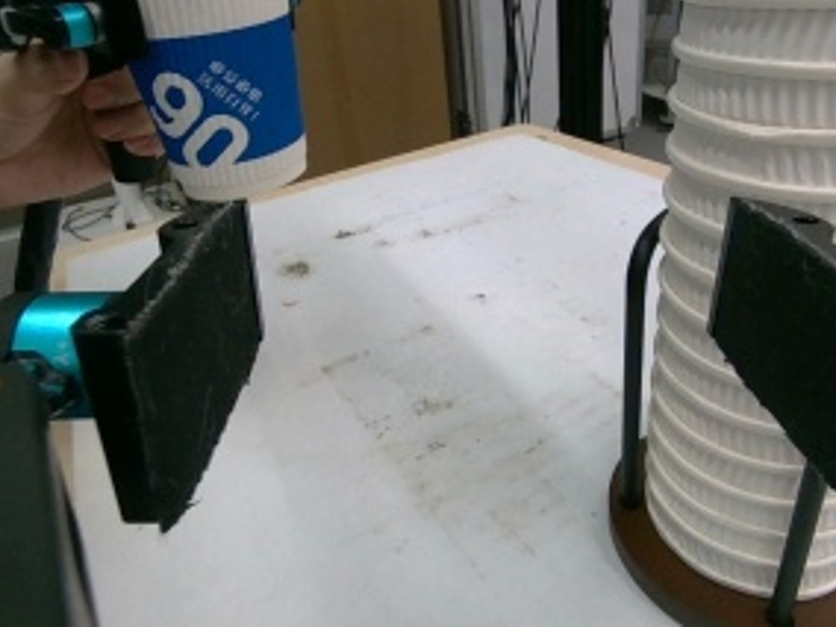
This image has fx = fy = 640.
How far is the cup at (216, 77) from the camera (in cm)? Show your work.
Physical span ≈ 6.0 cm
Edge pixels: (140, 90), (294, 65)
Apparent span = sqrt((294 - 140)^2 + (90 - 65)^2) = 156 px
Distance = focal length * physical span / apparent span = 640 * 6.0 / 156 = 24.6 cm
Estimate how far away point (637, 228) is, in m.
0.511
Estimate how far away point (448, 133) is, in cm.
224.7
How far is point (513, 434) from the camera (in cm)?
31.8
